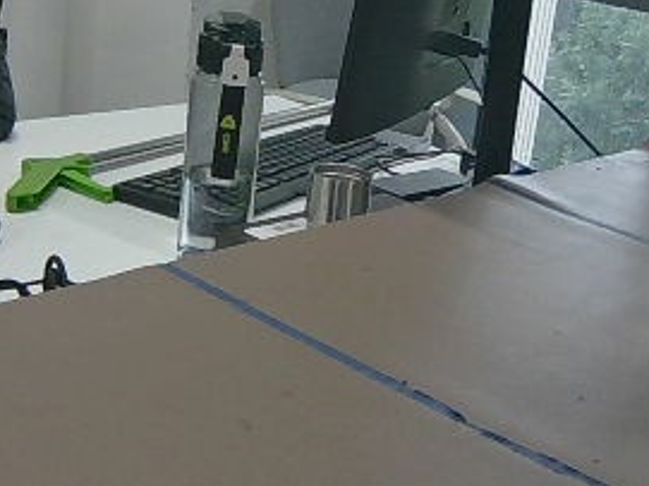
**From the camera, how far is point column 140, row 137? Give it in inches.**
58.3

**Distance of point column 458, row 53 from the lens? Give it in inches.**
49.3

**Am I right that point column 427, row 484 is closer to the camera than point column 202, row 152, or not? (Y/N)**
Y

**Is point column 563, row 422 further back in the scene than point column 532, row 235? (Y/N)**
N

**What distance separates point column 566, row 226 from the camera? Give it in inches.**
38.6

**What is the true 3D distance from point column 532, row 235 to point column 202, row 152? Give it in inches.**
12.4

